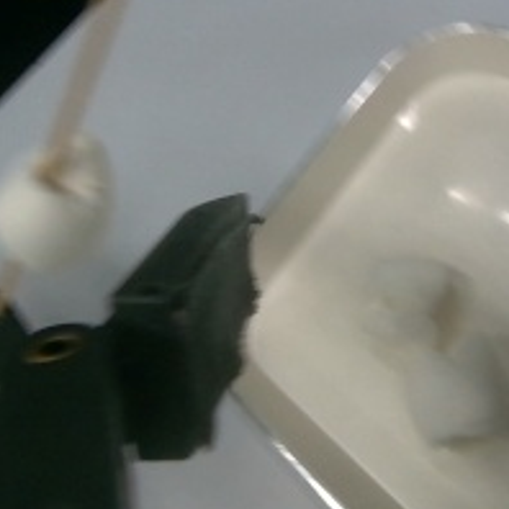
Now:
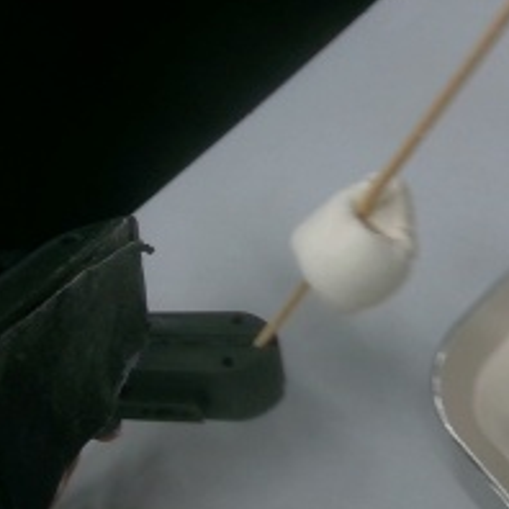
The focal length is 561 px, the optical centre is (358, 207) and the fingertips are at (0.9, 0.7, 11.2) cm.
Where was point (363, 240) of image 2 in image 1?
[49, 203]
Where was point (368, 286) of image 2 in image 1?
[67, 244]
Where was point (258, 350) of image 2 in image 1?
out of view
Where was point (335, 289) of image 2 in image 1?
[28, 253]
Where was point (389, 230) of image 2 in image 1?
[77, 188]
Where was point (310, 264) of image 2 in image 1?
[6, 234]
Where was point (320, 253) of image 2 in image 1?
[11, 221]
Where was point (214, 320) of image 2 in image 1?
out of view
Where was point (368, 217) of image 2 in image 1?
[57, 178]
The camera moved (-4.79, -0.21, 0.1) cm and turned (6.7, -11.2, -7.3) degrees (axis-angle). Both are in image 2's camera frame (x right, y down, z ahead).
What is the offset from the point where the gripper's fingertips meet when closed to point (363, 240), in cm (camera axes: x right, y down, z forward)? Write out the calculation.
In image 1: (49, 203)
Lens distortion: small
Without the rotation = (49, 203) rotated by (-6.7, 11.2, 7.3) degrees = (178, 237)
Parallax in x = 178 - 363 = -185 px
Pixels from centre = 178 - 358 = -180 px
Depth = (focal length · move right - pixels from centre · move ahead) / parallax = (561 · (-4.79) - (-180) · 0.1) / (-185) = (-2687.19 - (-18)) / (-185) = -2669.19 / (-185) = 14.4 cm
Right of the camera = (x - centre x) · depth / focal length = (363 - 358) · 14.4 / 561 = 0.1 cm
Down from the camera = (y - centre y) · depth / focal length = (240 - 207) · 14.4 / 561 = 0.8 cm
Offset = (right, down, depth) - fingertips = (0.1, 0.8, 14.4) - (0.9, 0.7, 11.2) = (-0.8, 0.1, 3.2) cm
Would closing now pinch that exact spot? no
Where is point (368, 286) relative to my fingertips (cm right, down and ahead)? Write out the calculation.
In image 1: (67, 244)
Lens distortion: small
Without the rotation = (67, 244) rotated by (-6.7, 11.2, 7.3) degrees = (186, 277)
Parallax in x = 186 - 368 = -182 px
Pixels from centre = 186 - 358 = -172 px
Depth = (focal length · move right - pixels from centre · move ahead) / parallax = (561 · (-4.79) - (-172) · 0.1) / (-182) = (-2687.19 - (-17.2)) / (-182) = -2669.99 / (-182) = 14.7 cm
Right of the camera = (x - centre x) · depth / focal length = (368 - 358) · 14.7 / 561 = 0.3 cm
Down from the camera = (y - centre y) · depth / focal length = (286 - 207) · 14.7 / 561 = 2.1 cm
Offset = (right, down, depth) - fingertips = (0.3, 2.1, 14.7) - (0.9, 0.7, 11.2) = (-0.6, 1.4, 3.5) cm
Would closing now pinch that exact spot? no
